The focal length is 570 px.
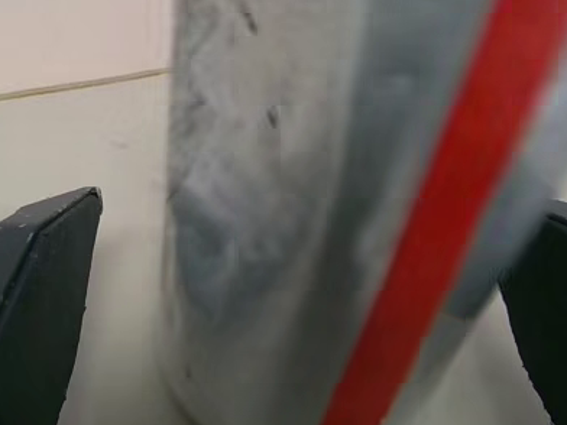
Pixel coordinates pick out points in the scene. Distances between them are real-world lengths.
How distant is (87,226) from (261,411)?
3.9cm

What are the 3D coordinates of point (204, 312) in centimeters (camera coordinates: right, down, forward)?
(-1.1, 1.4, 7.9)

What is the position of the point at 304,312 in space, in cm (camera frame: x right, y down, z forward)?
(0.2, 1.2, 7.0)

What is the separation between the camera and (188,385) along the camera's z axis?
0.290ft

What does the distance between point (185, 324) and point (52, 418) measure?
2.2cm

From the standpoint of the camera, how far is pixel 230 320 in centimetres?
7.6

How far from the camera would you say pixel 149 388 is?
10.0 cm

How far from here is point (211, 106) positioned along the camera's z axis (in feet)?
0.23

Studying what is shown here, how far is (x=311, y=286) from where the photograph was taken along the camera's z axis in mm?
68

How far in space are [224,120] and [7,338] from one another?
3.5 cm

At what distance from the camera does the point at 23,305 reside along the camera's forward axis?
65 mm

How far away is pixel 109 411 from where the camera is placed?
95mm

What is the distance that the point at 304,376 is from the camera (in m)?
0.07

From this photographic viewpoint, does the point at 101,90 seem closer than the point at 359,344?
No

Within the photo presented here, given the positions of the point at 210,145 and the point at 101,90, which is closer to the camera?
the point at 210,145

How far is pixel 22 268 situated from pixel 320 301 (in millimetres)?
36

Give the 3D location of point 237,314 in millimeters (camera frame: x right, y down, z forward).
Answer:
(-6, 13, 75)

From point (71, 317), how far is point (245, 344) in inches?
1.00

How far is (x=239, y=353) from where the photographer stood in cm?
7.7
